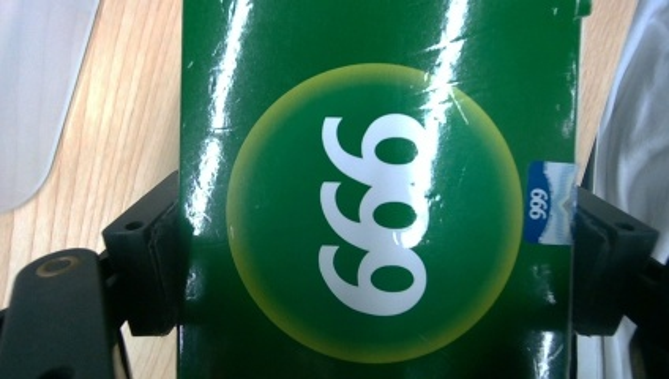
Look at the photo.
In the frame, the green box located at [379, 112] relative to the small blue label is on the left.
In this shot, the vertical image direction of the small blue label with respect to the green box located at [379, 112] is down.
